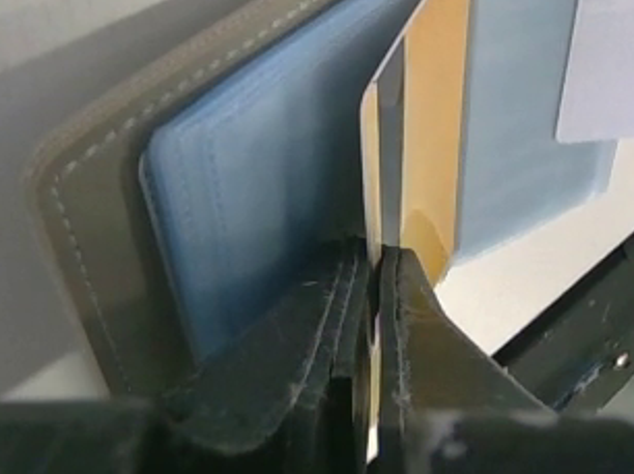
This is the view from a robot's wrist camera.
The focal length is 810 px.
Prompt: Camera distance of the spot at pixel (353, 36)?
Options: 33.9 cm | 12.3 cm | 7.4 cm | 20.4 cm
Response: 12.3 cm

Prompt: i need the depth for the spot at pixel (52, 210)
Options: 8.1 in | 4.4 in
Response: 4.4 in

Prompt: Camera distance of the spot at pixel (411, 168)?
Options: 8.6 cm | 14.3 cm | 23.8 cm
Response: 14.3 cm

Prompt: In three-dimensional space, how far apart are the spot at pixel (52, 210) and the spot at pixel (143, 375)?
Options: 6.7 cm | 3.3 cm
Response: 3.3 cm

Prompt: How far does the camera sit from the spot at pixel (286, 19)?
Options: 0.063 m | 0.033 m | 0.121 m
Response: 0.121 m

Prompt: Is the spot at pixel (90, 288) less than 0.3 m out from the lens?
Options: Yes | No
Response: Yes

